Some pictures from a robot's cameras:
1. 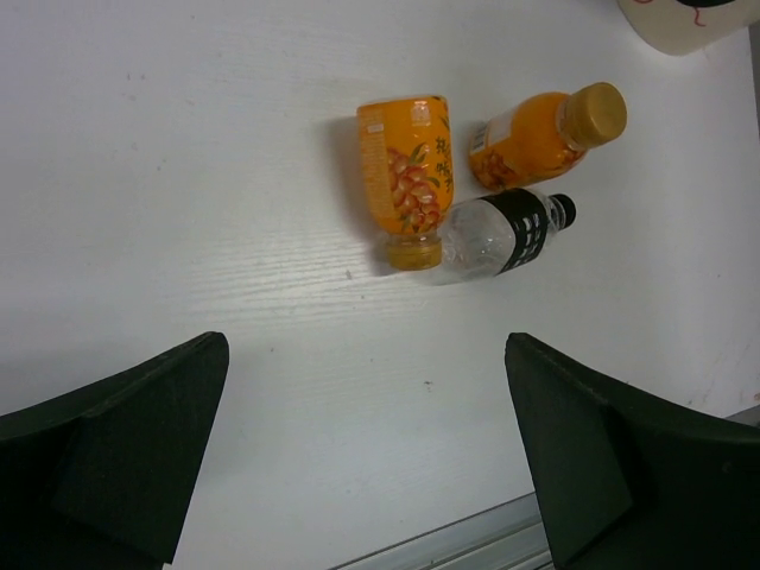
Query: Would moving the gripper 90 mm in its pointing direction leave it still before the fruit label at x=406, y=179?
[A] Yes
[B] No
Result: A
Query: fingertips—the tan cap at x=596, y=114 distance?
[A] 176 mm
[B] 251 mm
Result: B
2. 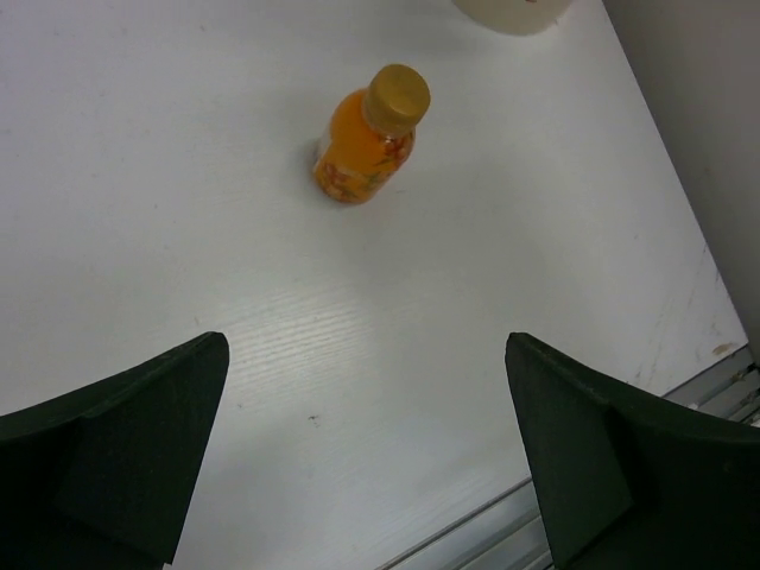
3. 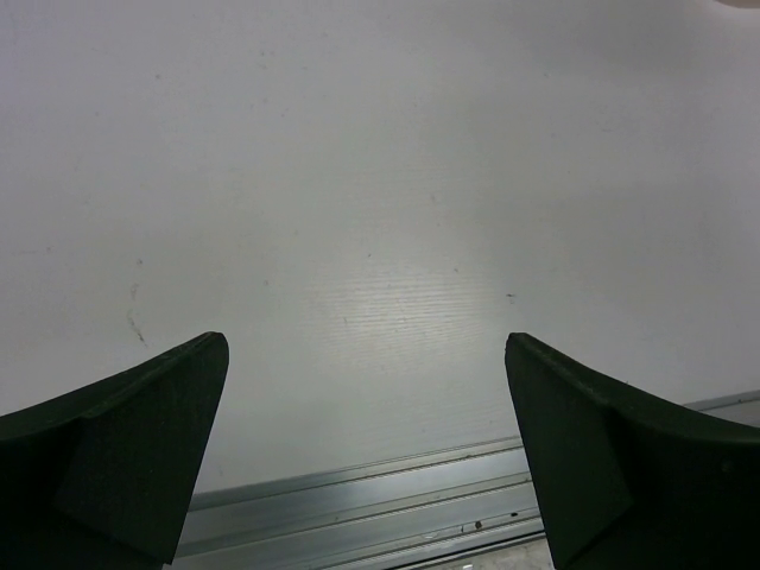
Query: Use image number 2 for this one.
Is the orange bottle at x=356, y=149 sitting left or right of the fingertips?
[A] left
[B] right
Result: A
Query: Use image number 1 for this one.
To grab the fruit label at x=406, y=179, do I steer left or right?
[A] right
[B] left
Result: A
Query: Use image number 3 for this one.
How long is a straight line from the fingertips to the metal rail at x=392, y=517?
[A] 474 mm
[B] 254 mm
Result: B
